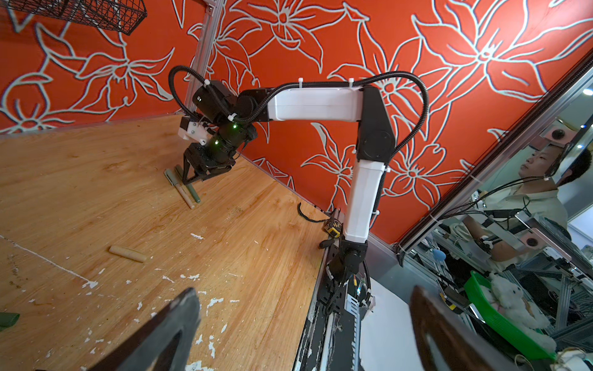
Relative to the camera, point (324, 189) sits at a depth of 85.3 cm.
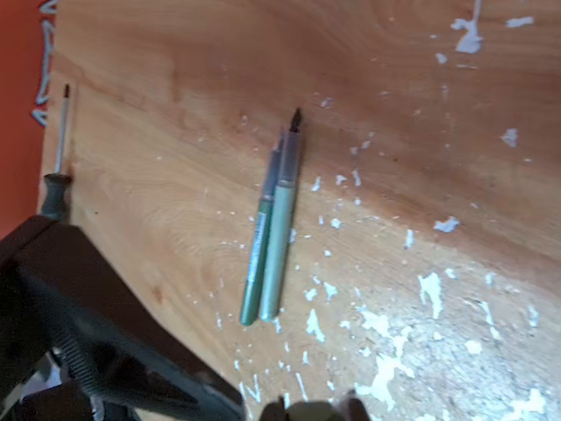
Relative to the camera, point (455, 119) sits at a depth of 18.4 cm.
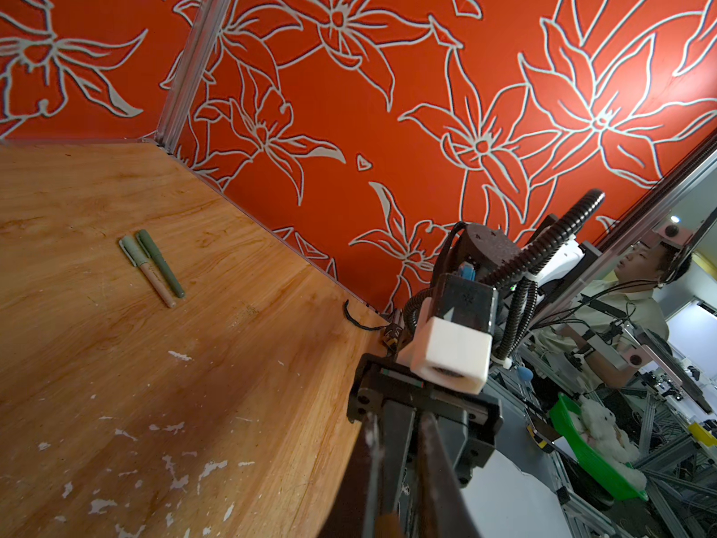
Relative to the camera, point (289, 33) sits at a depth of 66.9 cm.
